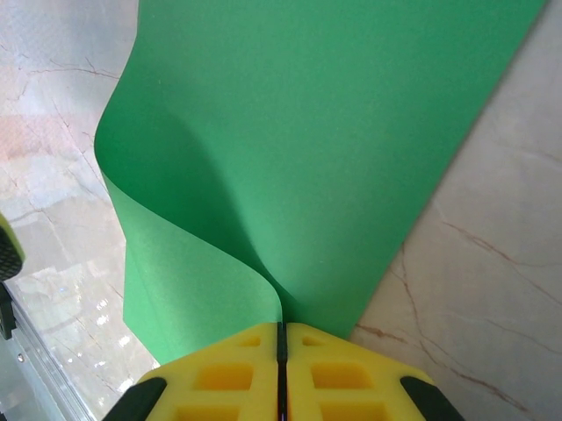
3D distance between the spot at column 24, row 182 and the spot at column 22, row 352 (inches) ... 10.0
the spot at column 25, row 90 camera depth (inches) ... 6.7
d(the spot at column 102, row 217, the spot at column 356, row 385) (inches) ... 5.1
